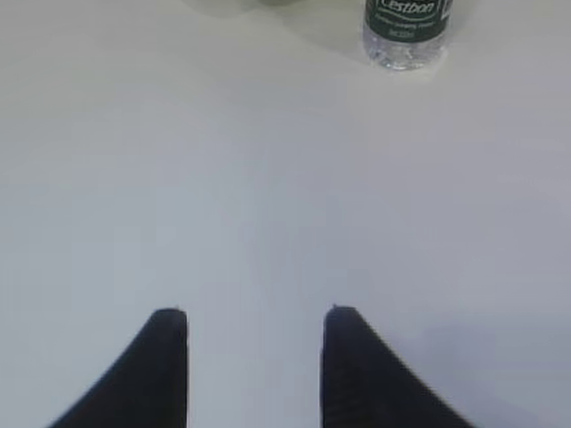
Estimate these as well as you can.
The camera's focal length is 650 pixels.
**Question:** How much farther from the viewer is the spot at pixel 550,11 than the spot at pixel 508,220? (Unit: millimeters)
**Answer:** 120

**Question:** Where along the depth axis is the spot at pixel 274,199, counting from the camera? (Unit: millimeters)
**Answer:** 415

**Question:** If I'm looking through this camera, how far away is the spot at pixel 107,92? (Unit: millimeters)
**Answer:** 476

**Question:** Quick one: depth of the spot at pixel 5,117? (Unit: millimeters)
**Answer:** 462

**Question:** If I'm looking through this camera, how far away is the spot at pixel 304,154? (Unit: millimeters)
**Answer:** 437

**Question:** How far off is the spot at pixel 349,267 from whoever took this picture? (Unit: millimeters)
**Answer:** 386

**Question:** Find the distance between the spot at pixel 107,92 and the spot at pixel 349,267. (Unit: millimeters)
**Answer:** 228

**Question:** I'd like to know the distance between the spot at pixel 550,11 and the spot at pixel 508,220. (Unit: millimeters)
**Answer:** 215

